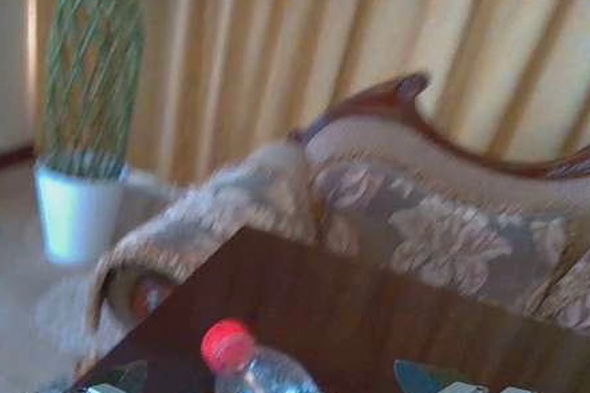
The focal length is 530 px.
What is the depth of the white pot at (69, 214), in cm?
190.4
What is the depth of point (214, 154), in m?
2.425
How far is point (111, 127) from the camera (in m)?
1.857
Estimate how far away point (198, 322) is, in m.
0.426
